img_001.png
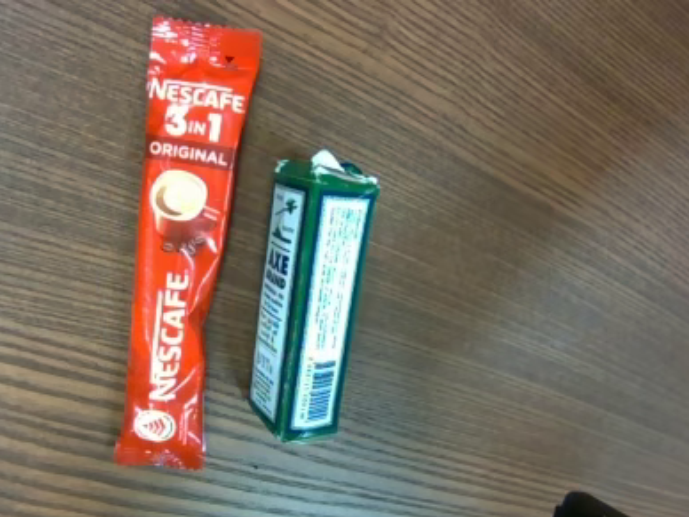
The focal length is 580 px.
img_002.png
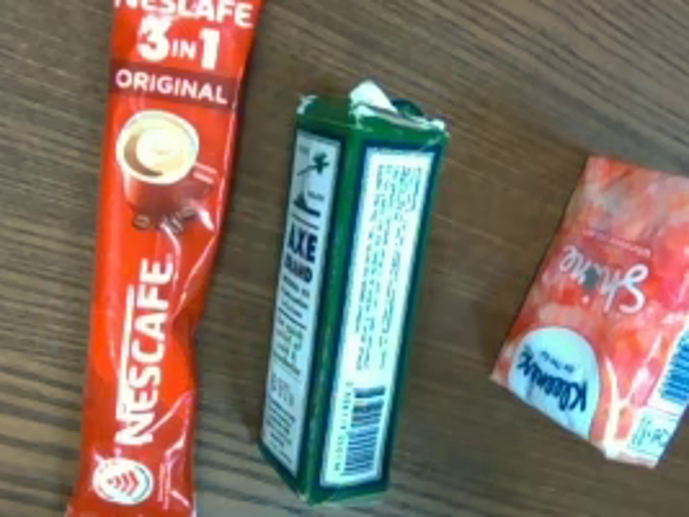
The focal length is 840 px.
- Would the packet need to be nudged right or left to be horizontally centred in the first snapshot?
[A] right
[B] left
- [A]
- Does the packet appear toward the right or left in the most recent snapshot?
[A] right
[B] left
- [A]
